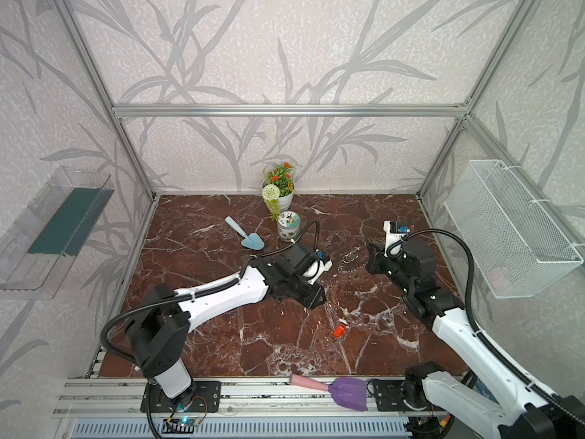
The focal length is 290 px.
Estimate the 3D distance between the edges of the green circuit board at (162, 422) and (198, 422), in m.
0.090
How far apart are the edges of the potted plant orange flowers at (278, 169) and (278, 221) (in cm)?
20.0
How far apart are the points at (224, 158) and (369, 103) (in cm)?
57.5
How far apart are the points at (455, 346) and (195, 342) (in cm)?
66.3
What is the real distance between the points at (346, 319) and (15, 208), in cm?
90.7
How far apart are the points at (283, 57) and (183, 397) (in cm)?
94.7
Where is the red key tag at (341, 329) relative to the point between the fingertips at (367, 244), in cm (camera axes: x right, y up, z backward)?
-6.3, -26.4, -5.2
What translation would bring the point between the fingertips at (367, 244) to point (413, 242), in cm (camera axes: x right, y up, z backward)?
4.4, 2.1, 18.1
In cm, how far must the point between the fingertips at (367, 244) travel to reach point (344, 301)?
22.7
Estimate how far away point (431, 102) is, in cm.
97.5
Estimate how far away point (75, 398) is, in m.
0.763
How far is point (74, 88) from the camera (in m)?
0.822
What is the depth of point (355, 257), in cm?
83.3
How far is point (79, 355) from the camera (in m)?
0.831
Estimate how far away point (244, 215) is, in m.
1.166
